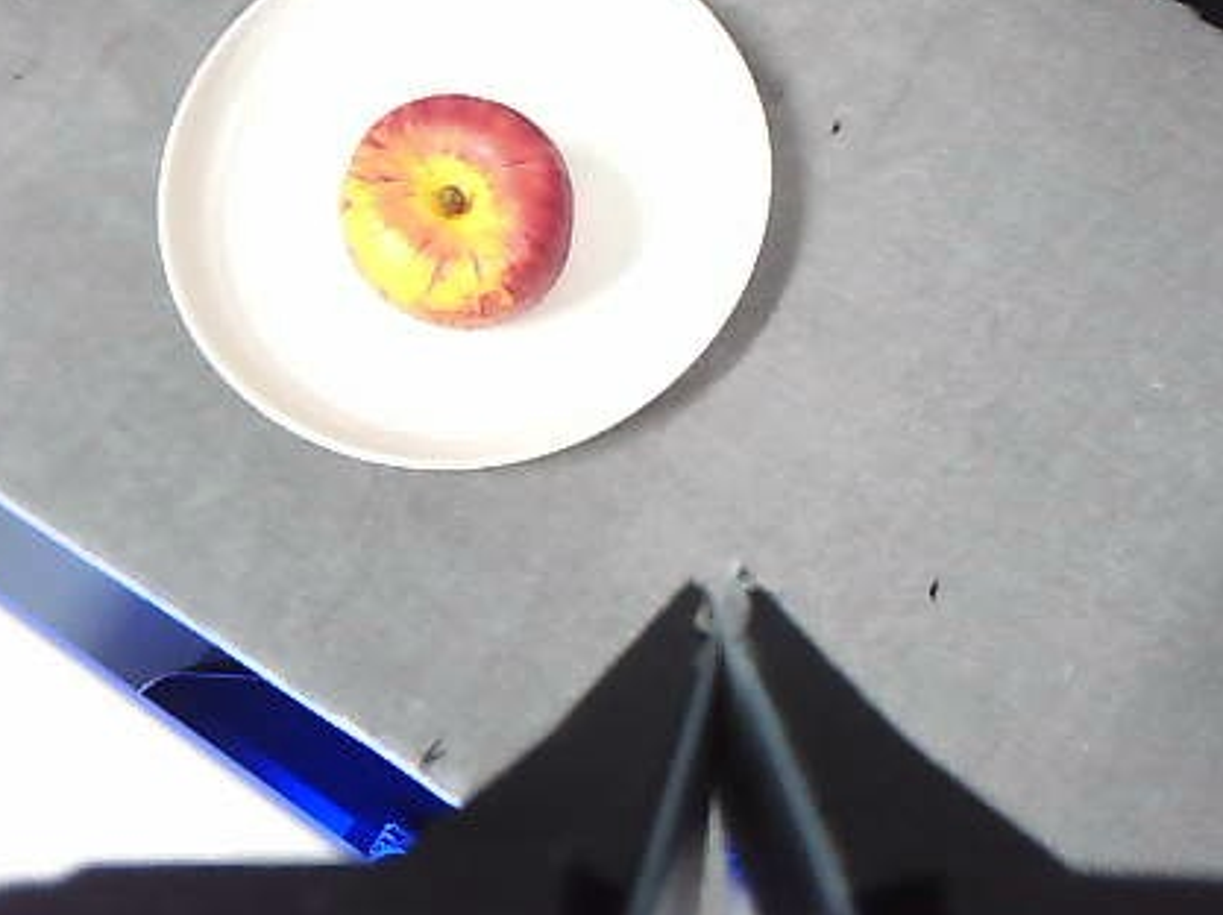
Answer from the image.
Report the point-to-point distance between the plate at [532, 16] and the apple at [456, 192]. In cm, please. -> 11.6
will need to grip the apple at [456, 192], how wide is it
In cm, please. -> 6.7
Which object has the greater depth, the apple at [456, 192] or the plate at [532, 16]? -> plate
